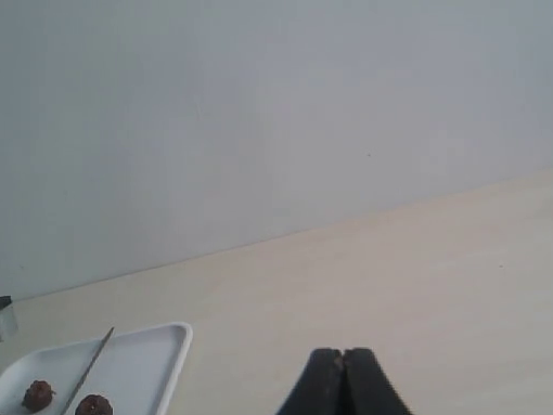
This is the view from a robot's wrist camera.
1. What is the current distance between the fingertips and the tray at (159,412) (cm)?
35.1cm.
